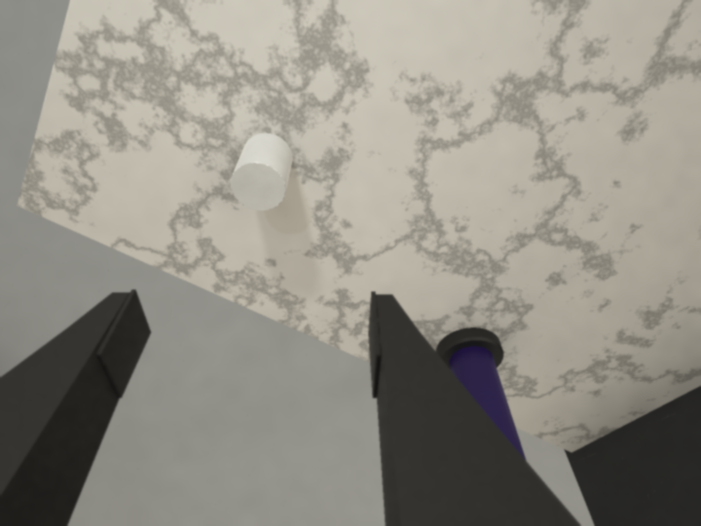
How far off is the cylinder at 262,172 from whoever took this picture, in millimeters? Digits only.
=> 383
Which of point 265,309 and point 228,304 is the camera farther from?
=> point 228,304
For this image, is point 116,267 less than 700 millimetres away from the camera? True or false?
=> false
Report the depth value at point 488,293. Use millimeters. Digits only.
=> 558
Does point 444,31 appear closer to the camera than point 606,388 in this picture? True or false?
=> true
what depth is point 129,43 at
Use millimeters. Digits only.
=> 376
